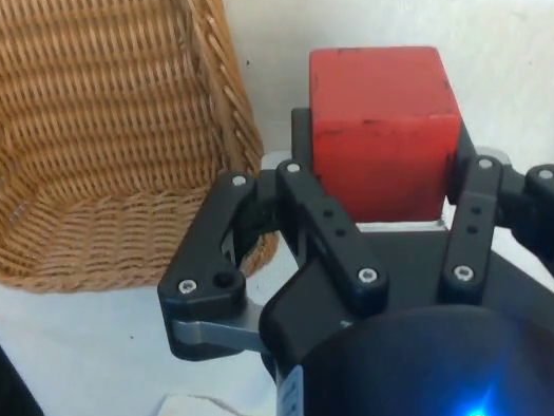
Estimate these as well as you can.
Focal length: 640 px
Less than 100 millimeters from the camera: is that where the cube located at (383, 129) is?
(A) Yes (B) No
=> (B)
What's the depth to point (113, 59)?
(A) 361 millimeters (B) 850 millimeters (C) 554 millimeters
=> (A)
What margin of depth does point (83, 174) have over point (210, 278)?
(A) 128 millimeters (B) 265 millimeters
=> (B)
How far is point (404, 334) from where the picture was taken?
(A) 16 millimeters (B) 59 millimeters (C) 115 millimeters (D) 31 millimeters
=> (C)
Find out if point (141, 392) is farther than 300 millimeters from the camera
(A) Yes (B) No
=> (A)
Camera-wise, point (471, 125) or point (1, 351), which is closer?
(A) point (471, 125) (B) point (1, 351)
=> (A)
